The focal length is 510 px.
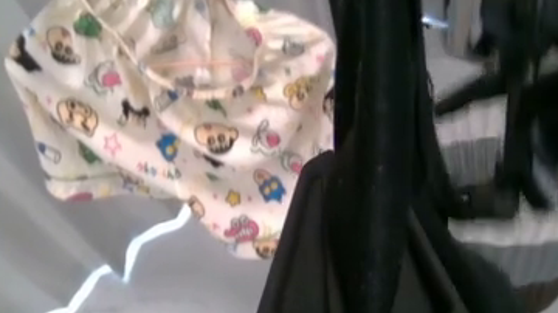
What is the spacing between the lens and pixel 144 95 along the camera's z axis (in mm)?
651

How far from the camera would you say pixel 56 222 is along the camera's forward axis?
4.318ft

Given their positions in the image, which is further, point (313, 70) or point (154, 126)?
point (154, 126)

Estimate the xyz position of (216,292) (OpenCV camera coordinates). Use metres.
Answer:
(-0.182, 0.398, 1.460)

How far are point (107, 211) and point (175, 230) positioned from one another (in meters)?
0.270

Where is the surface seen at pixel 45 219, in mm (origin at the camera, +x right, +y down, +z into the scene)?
(-594, 162, 1295)

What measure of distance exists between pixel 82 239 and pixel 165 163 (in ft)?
2.577

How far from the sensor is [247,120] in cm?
64.0

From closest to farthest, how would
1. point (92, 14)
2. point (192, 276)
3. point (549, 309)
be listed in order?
point (92, 14), point (549, 309), point (192, 276)

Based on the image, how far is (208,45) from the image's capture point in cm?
61.2

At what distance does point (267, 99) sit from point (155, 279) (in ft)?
3.538

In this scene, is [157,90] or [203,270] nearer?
[157,90]

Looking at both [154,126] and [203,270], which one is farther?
[203,270]

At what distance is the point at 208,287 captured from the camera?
4.832ft

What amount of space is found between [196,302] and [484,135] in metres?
0.912

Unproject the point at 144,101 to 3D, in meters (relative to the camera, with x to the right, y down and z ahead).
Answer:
(-0.171, -0.070, 0.657)

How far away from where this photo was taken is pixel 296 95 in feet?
1.982

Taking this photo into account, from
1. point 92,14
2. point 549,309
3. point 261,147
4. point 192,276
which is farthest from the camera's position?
point 192,276

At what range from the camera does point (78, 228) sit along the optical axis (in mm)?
1369

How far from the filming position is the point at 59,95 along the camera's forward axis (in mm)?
675

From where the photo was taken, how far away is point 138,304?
1.484m

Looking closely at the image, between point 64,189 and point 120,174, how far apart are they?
9.1cm

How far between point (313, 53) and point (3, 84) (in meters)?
0.799
